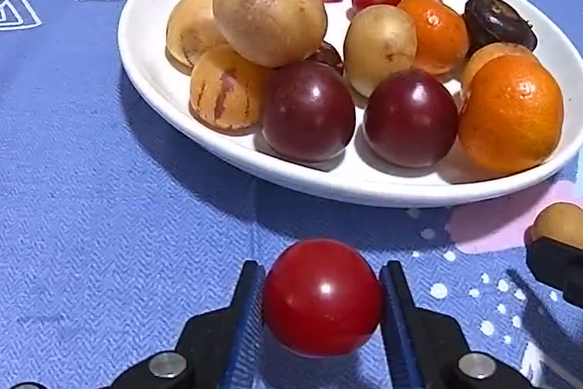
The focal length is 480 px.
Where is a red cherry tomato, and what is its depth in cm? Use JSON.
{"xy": [322, 295], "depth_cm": 10.6}
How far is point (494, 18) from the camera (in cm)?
22.7
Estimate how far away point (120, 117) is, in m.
0.214
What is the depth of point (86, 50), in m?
0.250
